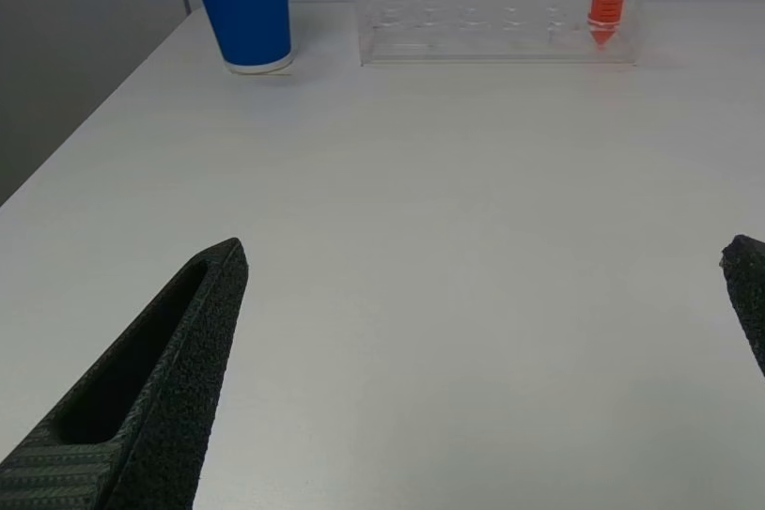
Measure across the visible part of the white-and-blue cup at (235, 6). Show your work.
Real span ≈ 6.5 cm
Opposite edges: (204, 8), (288, 3)
Span in the image = √((288 − 204)² + (8 − 3)²) = 84 px
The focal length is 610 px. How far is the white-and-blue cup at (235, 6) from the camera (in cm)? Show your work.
Distance = focal length × real span ÷ span in the image = 610 × 6.5 ÷ 84 = 47.2 cm
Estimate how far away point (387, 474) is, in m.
0.229
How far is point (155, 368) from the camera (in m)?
0.087
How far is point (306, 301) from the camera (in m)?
0.301
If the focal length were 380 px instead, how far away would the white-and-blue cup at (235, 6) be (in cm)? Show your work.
Distance = focal length × real span ÷ span in the image = 380 × 6.5 ÷ 84 = 29.4 cm
